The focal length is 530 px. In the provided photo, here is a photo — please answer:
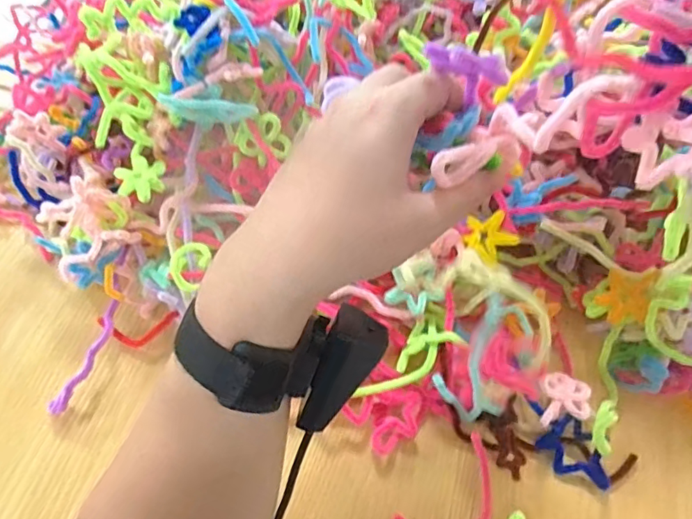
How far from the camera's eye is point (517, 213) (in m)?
0.437

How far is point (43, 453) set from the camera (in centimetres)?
41.9

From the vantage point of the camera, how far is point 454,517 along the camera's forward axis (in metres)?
0.391

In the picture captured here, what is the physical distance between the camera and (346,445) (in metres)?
0.420

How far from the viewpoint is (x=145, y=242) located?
1.573 feet

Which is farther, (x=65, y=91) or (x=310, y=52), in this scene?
(x=65, y=91)

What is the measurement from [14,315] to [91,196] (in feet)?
0.487

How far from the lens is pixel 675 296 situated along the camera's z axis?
399 mm

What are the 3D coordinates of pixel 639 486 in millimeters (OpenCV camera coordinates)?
(225, 174, 404)

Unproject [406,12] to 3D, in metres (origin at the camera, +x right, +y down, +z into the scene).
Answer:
(0.059, -0.243, 0.520)

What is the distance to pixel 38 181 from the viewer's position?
19.26 inches

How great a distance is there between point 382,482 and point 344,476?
0.029m

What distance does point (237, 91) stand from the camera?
0.476m

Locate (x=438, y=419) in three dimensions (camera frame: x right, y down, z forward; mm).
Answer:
(76, 130, 431)

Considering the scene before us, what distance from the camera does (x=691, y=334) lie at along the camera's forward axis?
399mm

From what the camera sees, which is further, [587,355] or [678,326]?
[587,355]

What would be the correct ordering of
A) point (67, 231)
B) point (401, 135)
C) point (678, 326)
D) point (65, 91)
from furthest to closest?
1. point (65, 91)
2. point (67, 231)
3. point (678, 326)
4. point (401, 135)

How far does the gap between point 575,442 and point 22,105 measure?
23.80 inches

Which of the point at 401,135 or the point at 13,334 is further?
the point at 13,334

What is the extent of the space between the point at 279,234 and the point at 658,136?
183 mm

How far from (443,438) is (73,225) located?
1.164 feet

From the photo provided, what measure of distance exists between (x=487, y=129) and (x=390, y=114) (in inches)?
2.86

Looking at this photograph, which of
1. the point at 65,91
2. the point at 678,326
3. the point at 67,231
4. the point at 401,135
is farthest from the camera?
the point at 65,91
